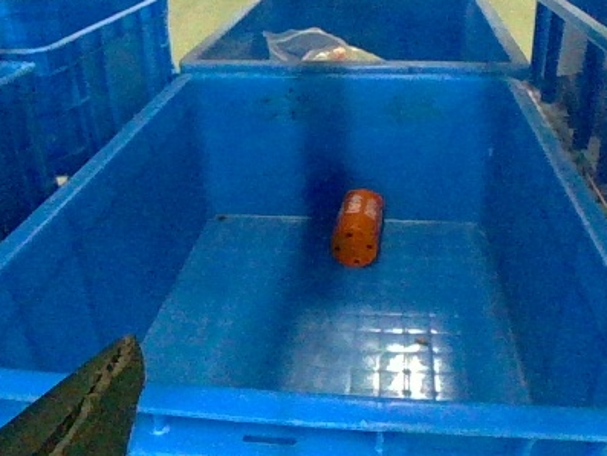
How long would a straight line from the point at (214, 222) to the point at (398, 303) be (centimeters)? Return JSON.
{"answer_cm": 23.1}
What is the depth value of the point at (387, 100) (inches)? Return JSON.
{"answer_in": 23.8}
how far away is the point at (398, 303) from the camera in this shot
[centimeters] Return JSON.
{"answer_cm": 54.6}
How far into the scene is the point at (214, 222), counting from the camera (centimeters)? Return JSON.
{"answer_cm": 66.9}
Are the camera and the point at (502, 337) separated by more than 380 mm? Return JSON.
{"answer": true}
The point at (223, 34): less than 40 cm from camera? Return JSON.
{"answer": false}
